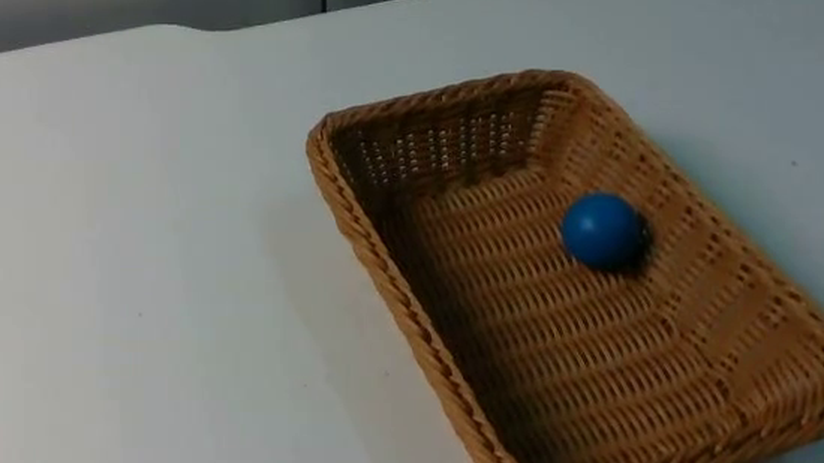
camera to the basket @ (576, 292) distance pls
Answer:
around 54 cm
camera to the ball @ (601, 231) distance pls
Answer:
around 53 cm
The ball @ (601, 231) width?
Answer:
around 5 cm
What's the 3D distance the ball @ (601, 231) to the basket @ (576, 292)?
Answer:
around 4 cm
